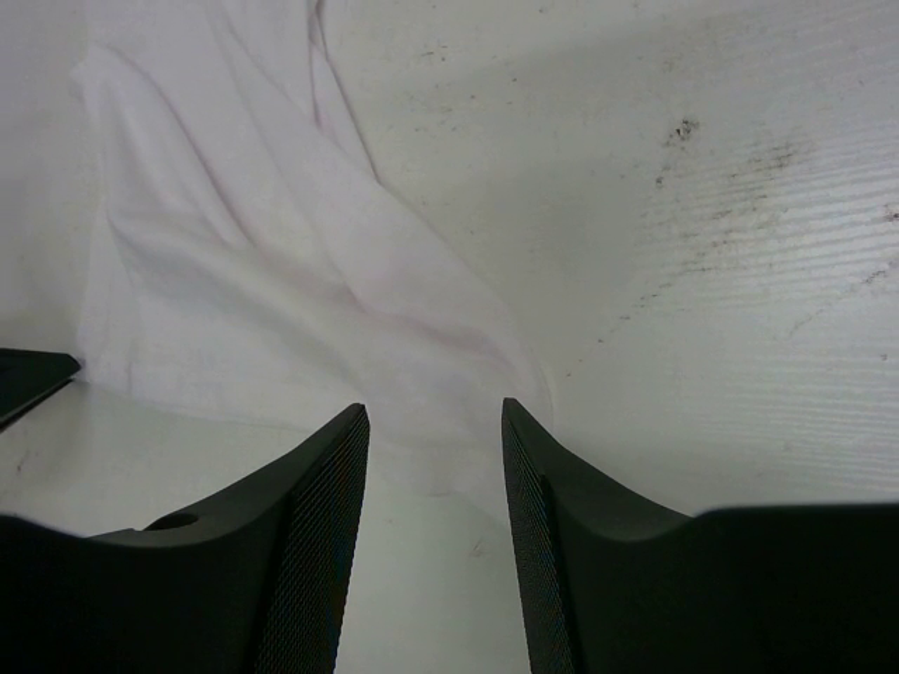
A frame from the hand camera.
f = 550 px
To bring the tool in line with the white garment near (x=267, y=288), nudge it left.
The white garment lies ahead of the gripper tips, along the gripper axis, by 120mm.
